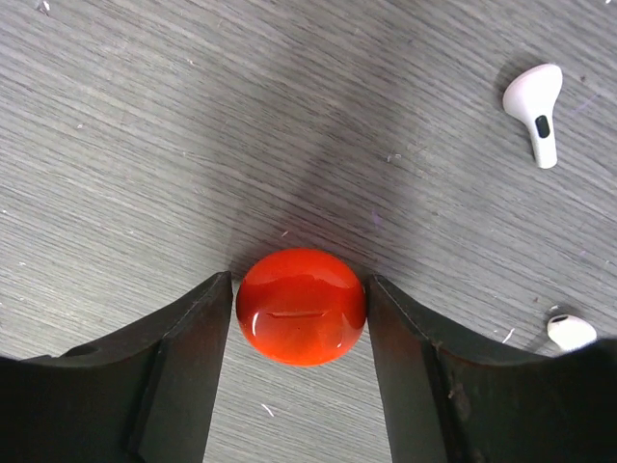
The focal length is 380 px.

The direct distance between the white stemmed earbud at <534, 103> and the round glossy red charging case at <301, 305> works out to 0.094 metres.
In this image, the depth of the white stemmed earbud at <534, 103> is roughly 0.109 metres.
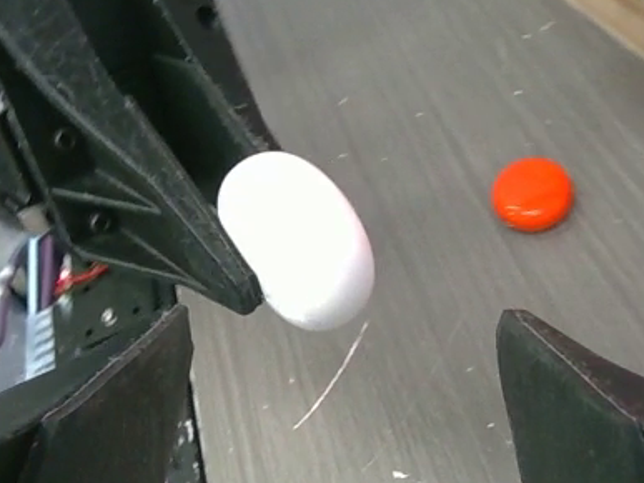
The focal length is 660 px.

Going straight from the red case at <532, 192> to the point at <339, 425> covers 0.184 metres.
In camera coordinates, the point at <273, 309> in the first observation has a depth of 0.131 metres.
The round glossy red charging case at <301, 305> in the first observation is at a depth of 0.130 metres.
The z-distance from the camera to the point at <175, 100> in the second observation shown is 0.218 metres.
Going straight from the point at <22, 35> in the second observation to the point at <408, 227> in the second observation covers 0.305 metres.
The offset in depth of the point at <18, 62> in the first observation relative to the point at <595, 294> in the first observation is -0.029 metres.
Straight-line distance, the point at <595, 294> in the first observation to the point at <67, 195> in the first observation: 0.208 metres.
